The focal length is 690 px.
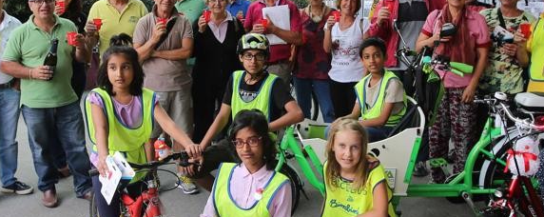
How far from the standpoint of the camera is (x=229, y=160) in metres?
4.28

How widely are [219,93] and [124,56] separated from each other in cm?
234

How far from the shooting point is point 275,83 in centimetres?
437

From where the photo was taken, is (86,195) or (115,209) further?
(86,195)

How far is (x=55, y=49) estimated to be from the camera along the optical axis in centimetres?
484

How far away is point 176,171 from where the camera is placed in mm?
5846

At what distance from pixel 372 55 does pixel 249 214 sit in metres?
1.75

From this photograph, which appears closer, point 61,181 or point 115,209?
point 115,209

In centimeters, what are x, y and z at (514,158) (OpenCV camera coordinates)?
(116, 24, 327)

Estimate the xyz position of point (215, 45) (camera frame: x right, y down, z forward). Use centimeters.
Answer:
(-45, -50, 547)

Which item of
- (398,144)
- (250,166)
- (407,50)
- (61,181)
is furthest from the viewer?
(61,181)

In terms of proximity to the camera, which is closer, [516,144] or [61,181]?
[516,144]

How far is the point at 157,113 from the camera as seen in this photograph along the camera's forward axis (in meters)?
3.50

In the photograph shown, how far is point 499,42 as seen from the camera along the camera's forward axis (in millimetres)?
5023

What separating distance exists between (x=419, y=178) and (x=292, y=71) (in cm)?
148

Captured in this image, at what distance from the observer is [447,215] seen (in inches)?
189

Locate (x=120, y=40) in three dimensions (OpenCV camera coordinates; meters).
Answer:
(-1.14, -0.51, 5.23)

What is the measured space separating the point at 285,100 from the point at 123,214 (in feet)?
4.60

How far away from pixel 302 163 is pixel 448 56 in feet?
4.75

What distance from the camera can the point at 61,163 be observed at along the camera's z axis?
225 inches

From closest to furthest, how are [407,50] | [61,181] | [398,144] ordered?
[398,144], [407,50], [61,181]

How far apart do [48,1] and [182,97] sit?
1.19 m

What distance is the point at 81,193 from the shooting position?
17.3ft
